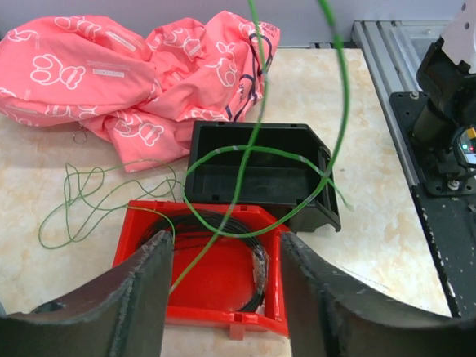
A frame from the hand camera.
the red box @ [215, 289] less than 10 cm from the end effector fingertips Nope.
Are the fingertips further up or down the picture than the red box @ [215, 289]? Up.
